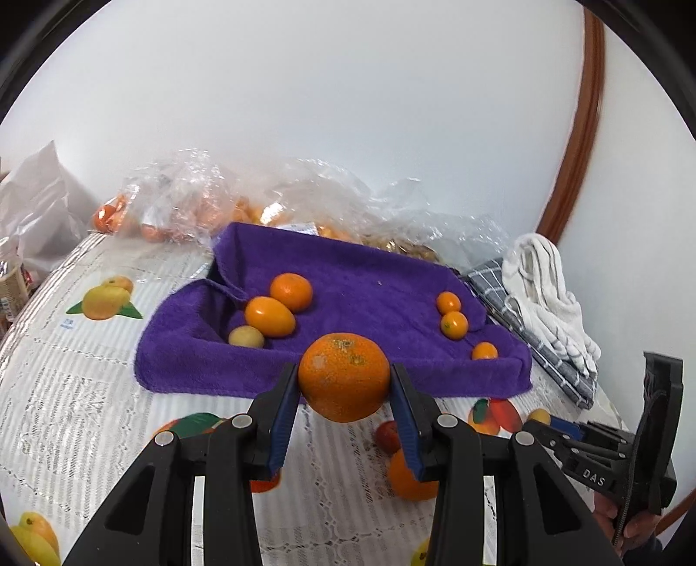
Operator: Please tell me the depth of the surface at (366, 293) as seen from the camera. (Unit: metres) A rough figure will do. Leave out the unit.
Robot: 0.32
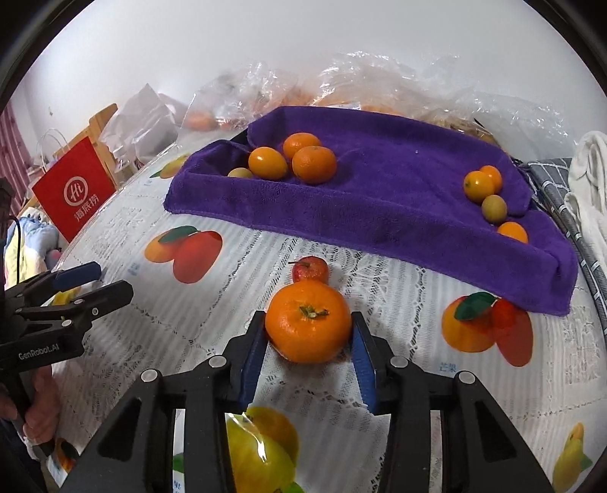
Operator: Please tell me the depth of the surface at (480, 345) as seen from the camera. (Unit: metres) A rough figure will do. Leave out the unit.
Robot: 0.11
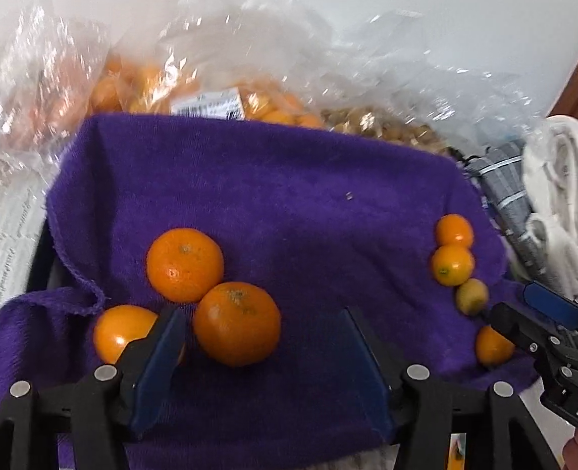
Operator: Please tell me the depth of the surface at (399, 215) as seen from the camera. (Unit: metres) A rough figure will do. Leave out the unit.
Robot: 0.25
